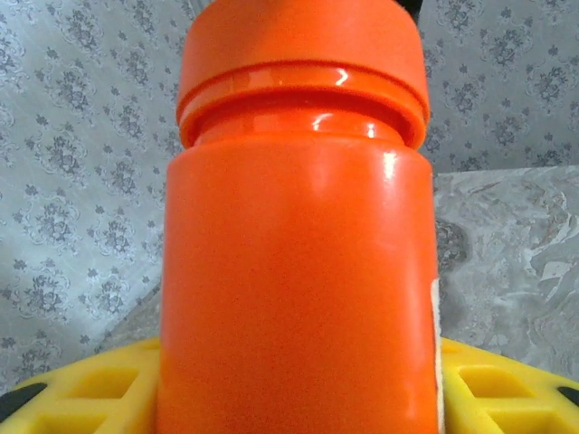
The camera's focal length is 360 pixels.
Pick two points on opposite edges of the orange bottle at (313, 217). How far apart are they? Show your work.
Physical size ≈ 4.5 cm
Opposite edges: (166, 217), (433, 217)
Size in pixels = 433 − 166 = 267 px
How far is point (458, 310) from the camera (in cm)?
35.2
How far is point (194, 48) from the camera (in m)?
0.060
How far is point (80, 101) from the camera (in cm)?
47.3
